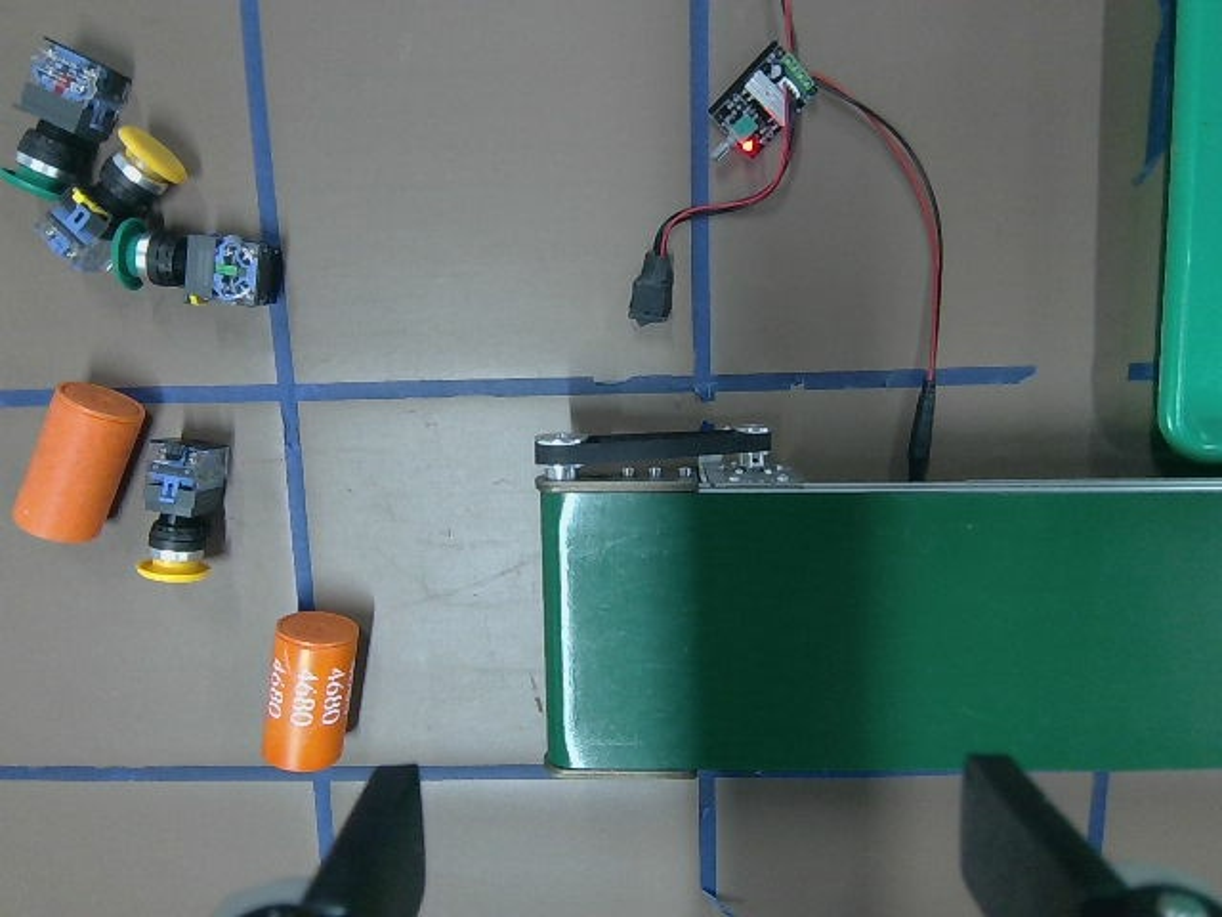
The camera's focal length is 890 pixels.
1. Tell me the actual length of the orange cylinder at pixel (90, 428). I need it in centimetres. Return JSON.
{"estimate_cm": 8.9}
